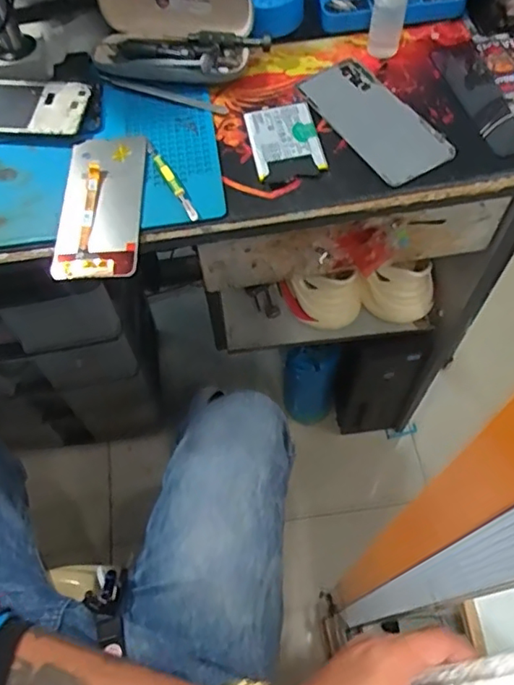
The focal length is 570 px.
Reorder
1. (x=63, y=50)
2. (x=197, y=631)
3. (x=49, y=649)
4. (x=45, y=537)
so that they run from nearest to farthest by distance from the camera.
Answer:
(x=49, y=649) < (x=197, y=631) < (x=63, y=50) < (x=45, y=537)

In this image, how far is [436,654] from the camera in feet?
1.163

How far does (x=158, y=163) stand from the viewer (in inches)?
20.74

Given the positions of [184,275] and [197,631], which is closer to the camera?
[197,631]

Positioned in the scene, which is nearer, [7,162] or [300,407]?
[7,162]

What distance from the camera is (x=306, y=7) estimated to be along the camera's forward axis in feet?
1.999

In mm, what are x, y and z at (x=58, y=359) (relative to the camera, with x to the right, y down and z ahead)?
(-293, 25, 831)

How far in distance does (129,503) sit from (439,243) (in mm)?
763

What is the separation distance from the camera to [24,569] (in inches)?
21.81

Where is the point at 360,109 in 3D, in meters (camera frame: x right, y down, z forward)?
(0.099, -0.224, 0.558)

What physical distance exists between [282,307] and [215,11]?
35.8cm

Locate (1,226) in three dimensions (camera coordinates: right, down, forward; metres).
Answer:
(-0.224, -0.102, 0.492)

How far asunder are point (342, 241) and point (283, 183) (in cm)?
9.4

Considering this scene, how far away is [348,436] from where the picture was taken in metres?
1.112

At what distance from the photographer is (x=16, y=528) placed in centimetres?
60.8

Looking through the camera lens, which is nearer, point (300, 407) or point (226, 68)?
point (226, 68)

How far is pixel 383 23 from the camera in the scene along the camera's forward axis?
1.856 feet

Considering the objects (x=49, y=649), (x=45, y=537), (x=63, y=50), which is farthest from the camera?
(x=45, y=537)

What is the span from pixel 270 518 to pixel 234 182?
31.3 cm

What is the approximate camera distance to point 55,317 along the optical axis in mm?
723

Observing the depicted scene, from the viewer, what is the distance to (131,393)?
3.167 feet

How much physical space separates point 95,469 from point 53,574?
46.1cm

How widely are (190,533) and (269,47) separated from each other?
1.588ft
